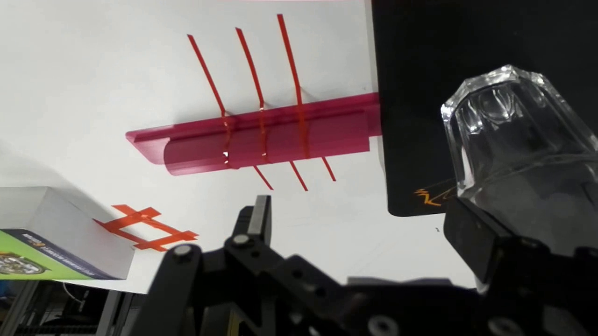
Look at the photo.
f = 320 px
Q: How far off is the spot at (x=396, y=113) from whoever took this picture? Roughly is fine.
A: 0.22 meters
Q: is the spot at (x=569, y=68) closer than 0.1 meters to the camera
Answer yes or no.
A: no
